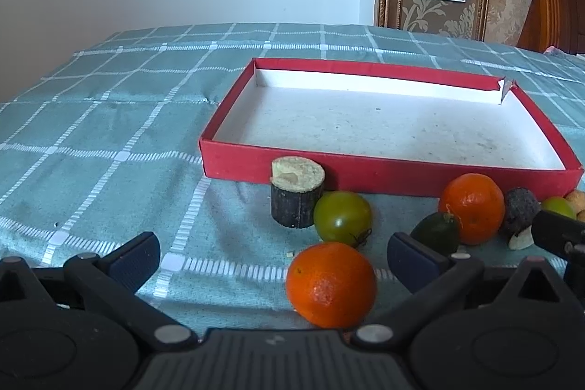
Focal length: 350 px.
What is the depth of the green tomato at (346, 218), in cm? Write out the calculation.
True size: about 3.4 cm
Edge pixels: (314, 212), (372, 223)
Size in the image = sqrt((372 - 314)^2 + (223 - 212)^2) = 59 px
Depth = focal length * true size / size in the image = 350 * 3.4 / 59 = 20.2 cm
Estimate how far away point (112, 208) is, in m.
0.225
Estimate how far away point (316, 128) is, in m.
0.307
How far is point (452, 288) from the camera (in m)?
0.074
